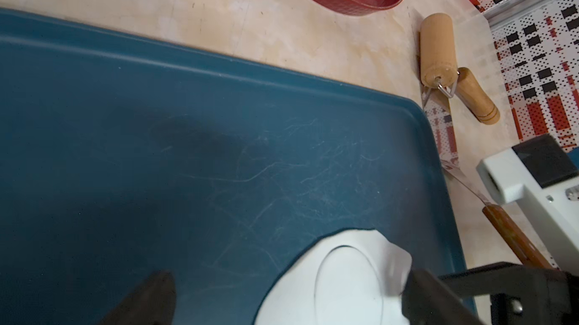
In the camera's view, should the gripper head right or left to get from the wooden handle at <520, 244> to the white dough at <329, 321>?
Answer: left
Were the wrist camera rolled upside down about its lens axis, would the wooden handle at <520, 244> show up to the left or right of the white dough at <329, 321>?
Answer: left
Pulling the blue tray at <86, 156> toward the side edge of the photo it's closest to: left or right?
Answer: left
To turn away from the blue tray at <86, 156>, should the wrist camera pan left or right?
Answer: right
